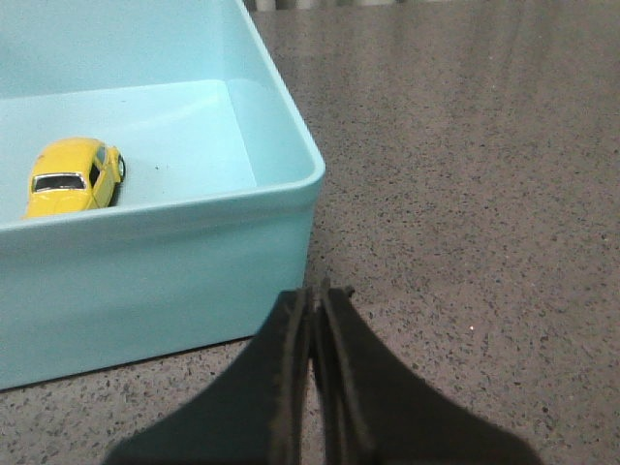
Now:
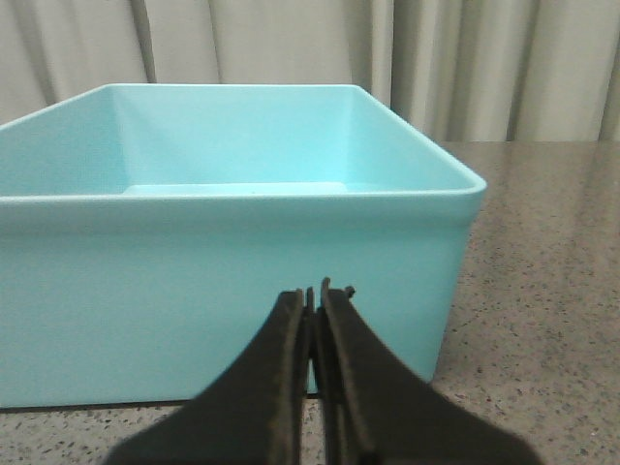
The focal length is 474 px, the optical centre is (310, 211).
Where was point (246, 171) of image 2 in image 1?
[110, 75]
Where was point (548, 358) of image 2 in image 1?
[399, 276]
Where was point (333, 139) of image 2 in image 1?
[205, 32]
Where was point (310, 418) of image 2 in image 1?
[188, 371]
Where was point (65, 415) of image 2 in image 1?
out of view
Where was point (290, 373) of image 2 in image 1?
on the gripper
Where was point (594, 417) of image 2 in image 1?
[427, 331]
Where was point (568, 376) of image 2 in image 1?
[412, 292]
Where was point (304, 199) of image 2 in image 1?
[137, 215]
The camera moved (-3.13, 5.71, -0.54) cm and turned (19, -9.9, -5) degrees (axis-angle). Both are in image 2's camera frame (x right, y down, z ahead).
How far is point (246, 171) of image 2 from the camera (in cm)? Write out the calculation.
Match in image 1: (110, 75)
Lens distortion: small
Without the rotation = (110, 75) rotated by (-19, 9.9, 5) degrees = (212, 227)
Parallax in y = 227 - 171 = 56 px
Pixels from centre = 227 - 211 = 16 px
Depth = (focal length * move down - pixels from centre * move ahead) / parallax = (474 * 5.71 - 16 * (-0.54)) / 56 = (2706.54 - (-8.64)) / 56 = 2715.18 / 56 = 48.5 cm
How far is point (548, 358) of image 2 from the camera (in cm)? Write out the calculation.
Match in image 1: (399, 276)
Lens distortion: small
Without the rotation = (399, 276) rotated by (-19, 9.9, 5) degrees = (489, 473)
Parallax in y = 473 - 358 = 115 px
Pixels from centre = 473 - 211 = 262 px
Depth = (focal length * move down - pixels from centre * move ahead) / parallax = (474 * 5.71 - 262 * (-0.54)) / 115 = (2706.54 - (-141.48)) / 115 = 2848.02 / 115 = 24.8 cm
